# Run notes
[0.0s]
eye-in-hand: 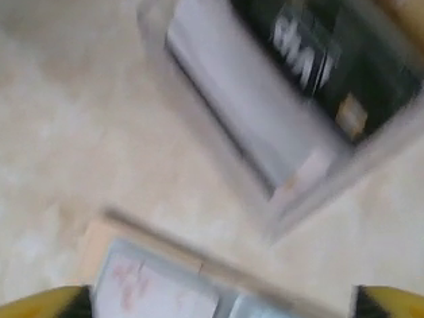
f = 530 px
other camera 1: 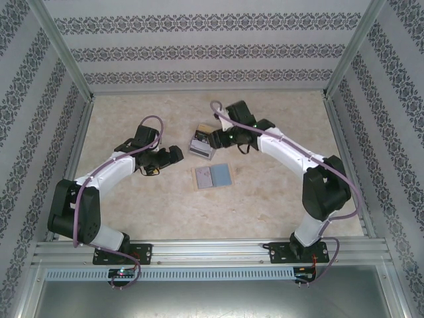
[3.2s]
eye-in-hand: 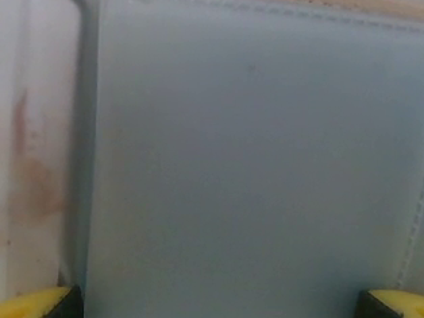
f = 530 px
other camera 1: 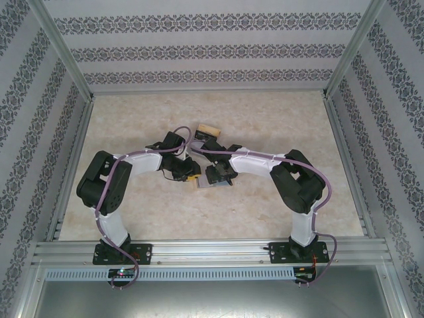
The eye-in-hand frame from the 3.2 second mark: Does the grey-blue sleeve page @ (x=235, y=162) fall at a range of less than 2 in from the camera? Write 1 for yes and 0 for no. 0
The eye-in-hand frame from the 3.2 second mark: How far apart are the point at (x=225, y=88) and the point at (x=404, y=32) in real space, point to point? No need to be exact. Roughly 1 in in a straight line.
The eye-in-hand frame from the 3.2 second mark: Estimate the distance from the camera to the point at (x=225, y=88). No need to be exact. Around 3 in.
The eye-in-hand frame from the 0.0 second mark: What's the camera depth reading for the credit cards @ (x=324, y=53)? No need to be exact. Close to 7 in.
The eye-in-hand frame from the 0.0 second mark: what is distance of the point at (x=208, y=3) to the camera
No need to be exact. I'd say 8 in.
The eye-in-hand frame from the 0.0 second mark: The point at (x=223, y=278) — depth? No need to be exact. Maybe 9 in.
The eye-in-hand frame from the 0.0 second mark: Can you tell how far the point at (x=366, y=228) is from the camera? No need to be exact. Roughly 9 in from the viewpoint.
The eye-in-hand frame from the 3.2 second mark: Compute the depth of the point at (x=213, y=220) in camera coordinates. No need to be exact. 3 in, roughly.
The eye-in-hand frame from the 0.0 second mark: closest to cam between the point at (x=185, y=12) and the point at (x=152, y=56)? Pretty sure it's the point at (x=185, y=12).
